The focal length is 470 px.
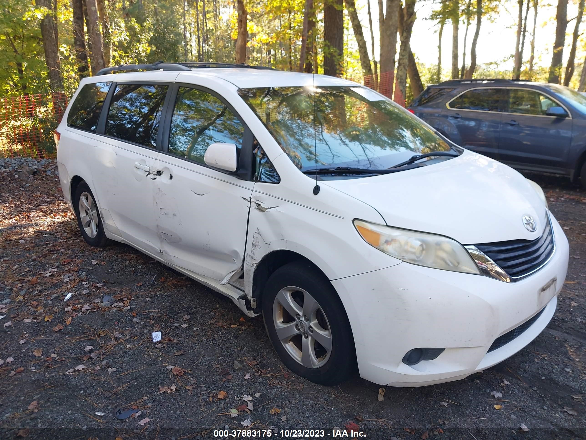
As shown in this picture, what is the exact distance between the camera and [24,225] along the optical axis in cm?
669

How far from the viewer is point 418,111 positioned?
927 centimetres

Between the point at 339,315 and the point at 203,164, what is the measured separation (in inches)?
62.6

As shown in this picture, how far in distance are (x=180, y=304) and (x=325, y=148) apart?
199 cm

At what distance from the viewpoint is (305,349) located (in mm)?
3029

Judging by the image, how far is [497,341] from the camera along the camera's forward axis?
2.72 m

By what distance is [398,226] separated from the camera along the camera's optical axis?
8.46 ft

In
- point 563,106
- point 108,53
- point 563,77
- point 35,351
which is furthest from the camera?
point 563,77

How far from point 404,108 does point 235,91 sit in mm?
1679

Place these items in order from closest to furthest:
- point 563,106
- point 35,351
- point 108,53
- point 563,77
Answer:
point 35,351 → point 563,106 → point 108,53 → point 563,77

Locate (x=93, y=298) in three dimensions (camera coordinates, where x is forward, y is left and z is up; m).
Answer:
(4.38, 1.85, -0.72)

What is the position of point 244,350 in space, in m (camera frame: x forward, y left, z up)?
(3.49, 0.36, -0.96)

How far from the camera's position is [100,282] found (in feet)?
15.4

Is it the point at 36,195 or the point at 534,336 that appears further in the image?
the point at 36,195

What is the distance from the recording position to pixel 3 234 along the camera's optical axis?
6.27 m

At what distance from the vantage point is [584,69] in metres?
28.1

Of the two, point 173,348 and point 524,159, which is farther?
point 524,159

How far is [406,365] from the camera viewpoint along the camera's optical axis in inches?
102

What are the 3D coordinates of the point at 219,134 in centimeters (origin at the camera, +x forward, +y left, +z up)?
(351, 54, 63)

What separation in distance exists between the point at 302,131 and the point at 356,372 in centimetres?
166

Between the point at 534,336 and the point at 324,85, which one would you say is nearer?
the point at 534,336

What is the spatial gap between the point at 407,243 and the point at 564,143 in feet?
21.4

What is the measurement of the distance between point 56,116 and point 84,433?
417 inches
